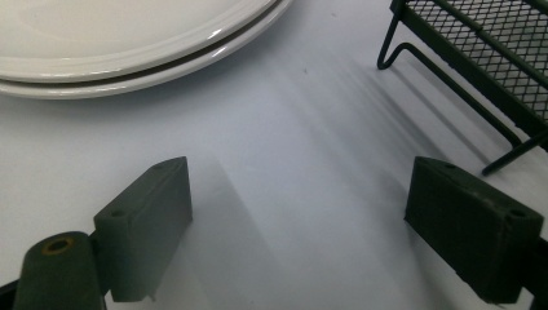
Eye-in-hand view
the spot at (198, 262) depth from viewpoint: 10 centimeters
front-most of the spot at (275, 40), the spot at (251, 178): the spot at (251, 178)
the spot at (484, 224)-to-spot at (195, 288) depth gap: 3 centimeters
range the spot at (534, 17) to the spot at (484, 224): 15 centimeters
